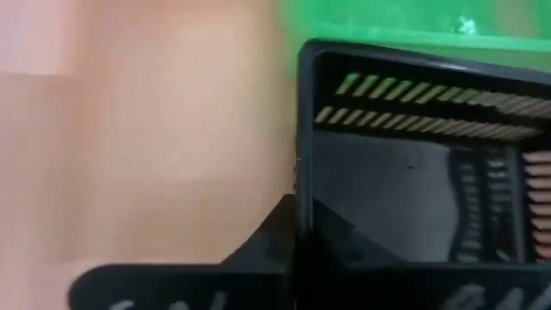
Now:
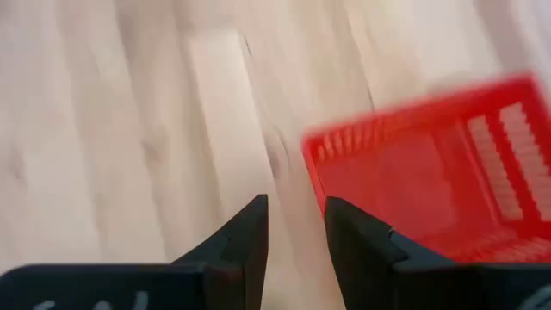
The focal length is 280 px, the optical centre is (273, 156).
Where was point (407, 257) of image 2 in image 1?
on the gripper
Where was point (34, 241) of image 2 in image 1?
out of view
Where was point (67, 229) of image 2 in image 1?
out of view
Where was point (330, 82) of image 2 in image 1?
out of view
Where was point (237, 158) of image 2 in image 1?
out of view
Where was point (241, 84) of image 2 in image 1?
out of view
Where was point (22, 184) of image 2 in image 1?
out of view
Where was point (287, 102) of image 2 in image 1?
out of view
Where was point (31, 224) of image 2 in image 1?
out of view
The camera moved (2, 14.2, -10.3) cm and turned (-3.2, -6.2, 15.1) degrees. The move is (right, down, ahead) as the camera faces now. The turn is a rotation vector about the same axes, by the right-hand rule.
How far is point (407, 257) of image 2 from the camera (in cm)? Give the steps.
Same point in image 1: it moves with the camera, so can't triangulate
Estimated depth ~ 6.1 cm
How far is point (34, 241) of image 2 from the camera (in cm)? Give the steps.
Same point in image 1: out of view, so can't triangulate
Estimated depth ~ 22.0 cm
